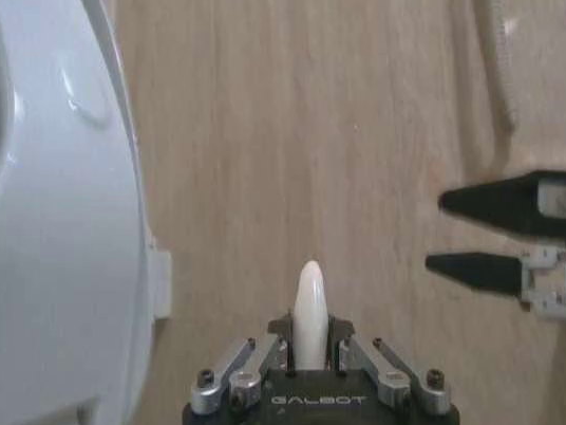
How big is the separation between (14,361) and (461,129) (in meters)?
0.46

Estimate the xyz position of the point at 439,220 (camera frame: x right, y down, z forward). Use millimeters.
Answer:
(197, 8, 423)

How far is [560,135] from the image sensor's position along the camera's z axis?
1.249 feet

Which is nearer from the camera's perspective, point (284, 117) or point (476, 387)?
point (476, 387)

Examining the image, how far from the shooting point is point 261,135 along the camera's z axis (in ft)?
1.80

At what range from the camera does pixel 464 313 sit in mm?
397

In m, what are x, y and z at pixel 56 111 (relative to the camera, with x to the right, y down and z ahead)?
(-0.135, -0.045, 0.208)

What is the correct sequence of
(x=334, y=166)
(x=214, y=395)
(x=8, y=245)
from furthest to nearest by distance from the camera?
1. (x=334, y=166)
2. (x=8, y=245)
3. (x=214, y=395)

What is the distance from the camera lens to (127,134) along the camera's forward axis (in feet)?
0.81

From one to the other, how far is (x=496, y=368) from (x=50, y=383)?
42.1 centimetres

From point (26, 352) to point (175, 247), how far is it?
431mm

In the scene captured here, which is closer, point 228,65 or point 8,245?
point 8,245

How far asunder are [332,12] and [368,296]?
32.5cm

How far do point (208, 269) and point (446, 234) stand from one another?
14.15 inches

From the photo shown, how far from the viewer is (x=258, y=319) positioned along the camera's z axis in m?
0.51

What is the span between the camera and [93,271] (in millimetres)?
201

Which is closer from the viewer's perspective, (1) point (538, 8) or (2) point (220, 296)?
(1) point (538, 8)

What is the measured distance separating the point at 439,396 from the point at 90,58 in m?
0.26

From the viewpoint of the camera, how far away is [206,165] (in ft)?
1.93

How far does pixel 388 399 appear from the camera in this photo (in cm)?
12.3

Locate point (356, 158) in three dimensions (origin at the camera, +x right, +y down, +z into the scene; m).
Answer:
(0.102, -0.057, 0.479)

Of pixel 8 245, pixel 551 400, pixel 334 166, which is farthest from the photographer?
pixel 334 166

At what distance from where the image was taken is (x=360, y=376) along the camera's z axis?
0.14 meters
